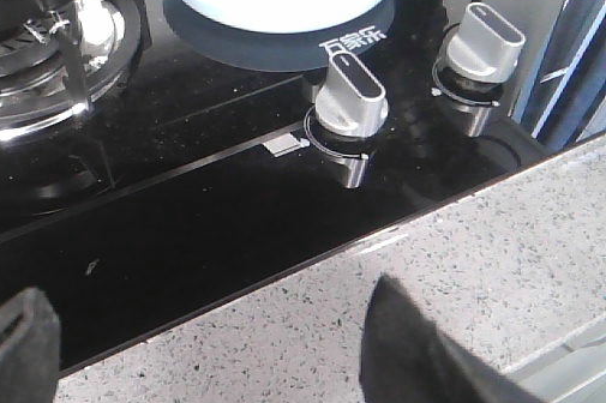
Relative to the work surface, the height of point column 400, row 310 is 16.6 cm.
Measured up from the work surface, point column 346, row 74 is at 3.9 cm.
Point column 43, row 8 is 7.0 cm above the work surface.
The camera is 25.9 cm above the work surface.
